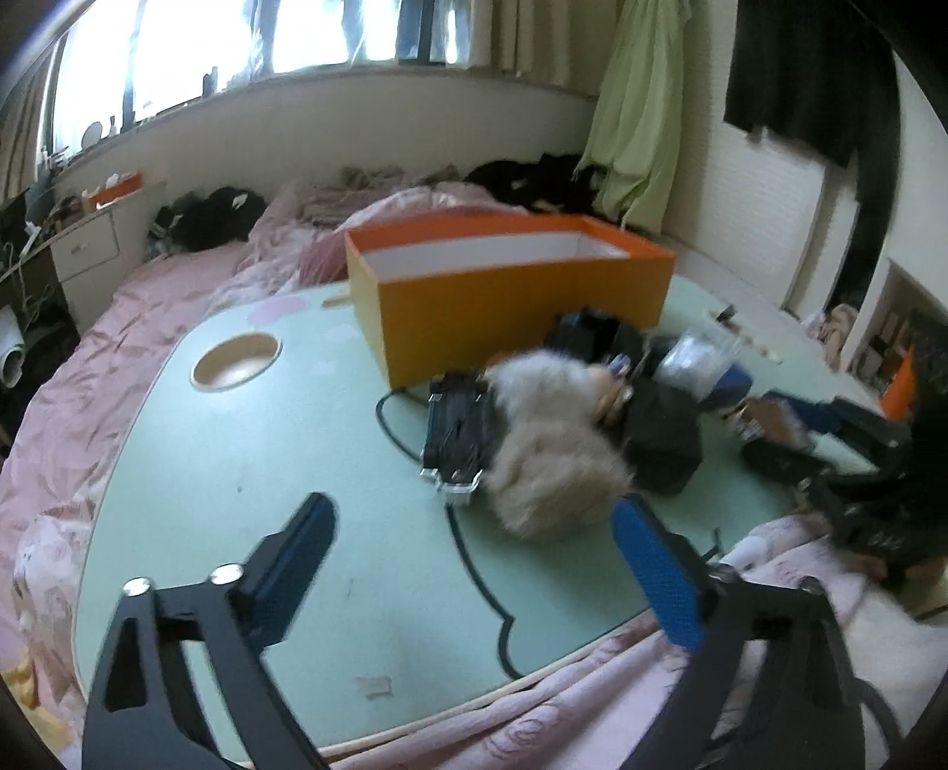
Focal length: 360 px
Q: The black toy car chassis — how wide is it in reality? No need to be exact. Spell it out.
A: Twenty-nine millimetres.
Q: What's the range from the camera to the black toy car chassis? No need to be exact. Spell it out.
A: One hundred fifty-five millimetres.
